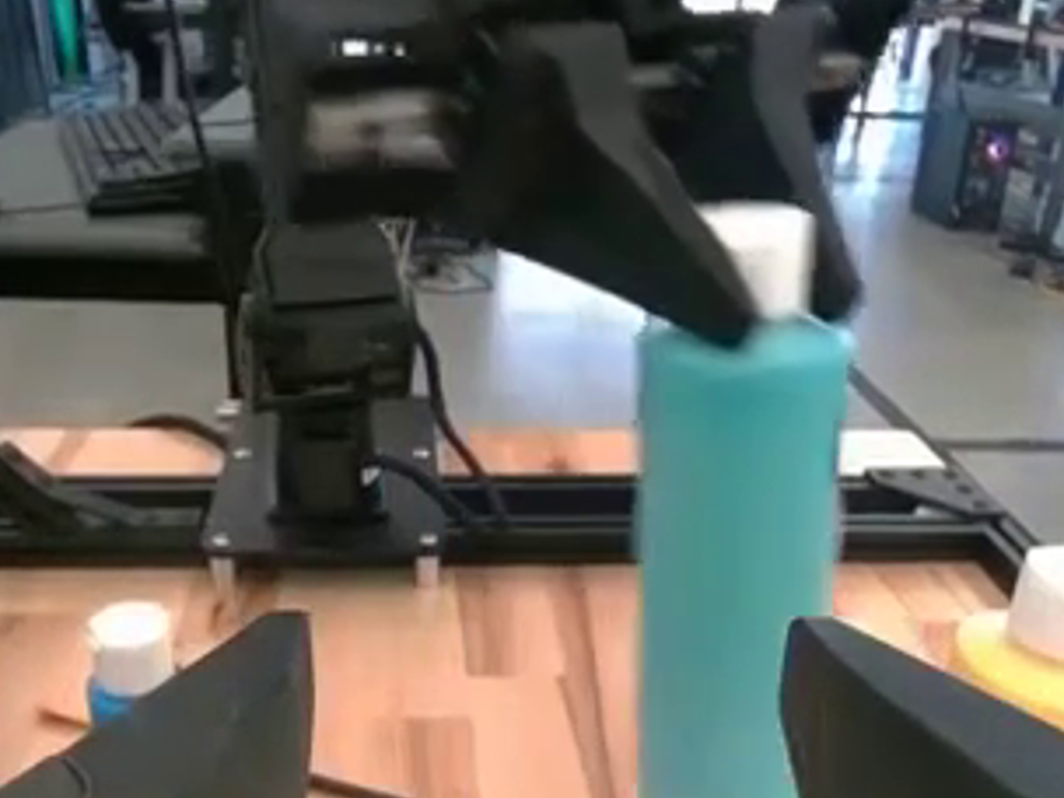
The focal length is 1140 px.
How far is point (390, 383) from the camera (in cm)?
58.3
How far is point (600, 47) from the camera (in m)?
0.249
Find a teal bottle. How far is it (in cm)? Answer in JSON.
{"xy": [722, 593], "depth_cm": 26.3}
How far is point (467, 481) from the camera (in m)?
0.655
